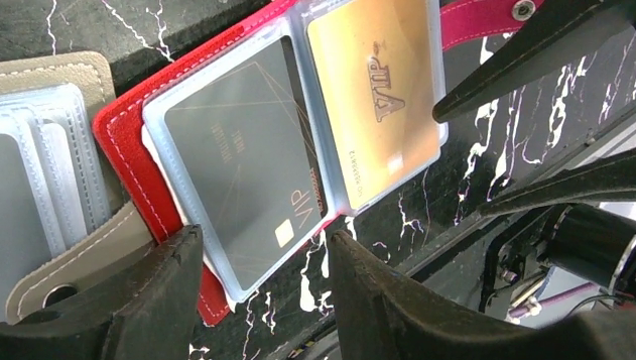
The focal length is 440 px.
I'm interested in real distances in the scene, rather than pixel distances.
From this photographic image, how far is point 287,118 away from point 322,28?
33mm

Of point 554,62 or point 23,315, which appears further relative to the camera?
point 554,62

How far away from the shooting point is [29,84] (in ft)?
0.35

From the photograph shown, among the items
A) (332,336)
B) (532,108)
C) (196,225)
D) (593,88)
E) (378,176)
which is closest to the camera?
(196,225)

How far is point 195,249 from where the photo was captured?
131 mm

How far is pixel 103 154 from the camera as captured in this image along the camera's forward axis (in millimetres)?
121

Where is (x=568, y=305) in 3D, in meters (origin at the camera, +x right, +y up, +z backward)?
(0.278, -0.140, -0.513)

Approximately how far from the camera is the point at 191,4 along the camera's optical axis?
13.4 centimetres

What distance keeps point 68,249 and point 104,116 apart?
0.125 feet

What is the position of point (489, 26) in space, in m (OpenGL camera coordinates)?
(0.082, 0.074, -0.220)

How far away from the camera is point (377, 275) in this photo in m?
0.10

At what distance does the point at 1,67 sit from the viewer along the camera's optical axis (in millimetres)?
103

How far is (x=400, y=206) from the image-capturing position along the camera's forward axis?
9.98 inches

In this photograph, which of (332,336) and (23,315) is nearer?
(23,315)

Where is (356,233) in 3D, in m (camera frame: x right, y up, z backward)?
(0.020, -0.028, -0.235)

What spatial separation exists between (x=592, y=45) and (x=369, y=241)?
13.3 cm

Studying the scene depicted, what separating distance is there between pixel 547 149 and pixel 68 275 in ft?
1.19

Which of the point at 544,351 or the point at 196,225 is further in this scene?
the point at 196,225

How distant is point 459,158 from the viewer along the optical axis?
0.28m

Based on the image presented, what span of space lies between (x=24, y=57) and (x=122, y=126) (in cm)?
3.2

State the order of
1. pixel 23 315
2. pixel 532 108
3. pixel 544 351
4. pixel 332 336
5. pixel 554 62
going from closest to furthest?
pixel 544 351, pixel 23 315, pixel 554 62, pixel 332 336, pixel 532 108

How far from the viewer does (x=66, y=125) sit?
0.10m

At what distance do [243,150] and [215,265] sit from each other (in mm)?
44
